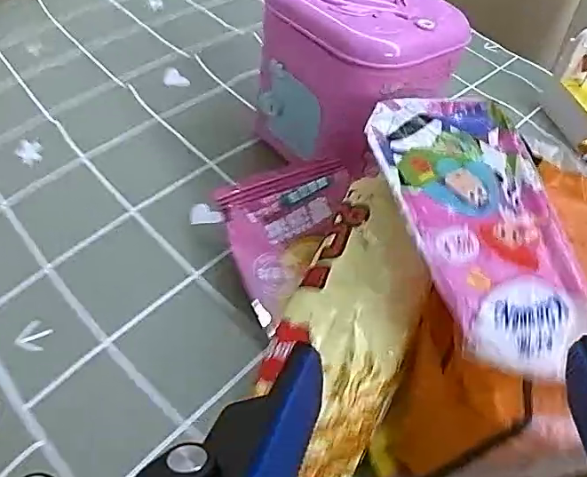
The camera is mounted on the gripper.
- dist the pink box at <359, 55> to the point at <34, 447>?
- 19.4 centimeters.
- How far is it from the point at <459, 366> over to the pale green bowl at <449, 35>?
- I don't see any pale green bowl in this image.
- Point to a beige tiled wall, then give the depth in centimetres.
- This image doesn't seem to have a beige tiled wall in it.
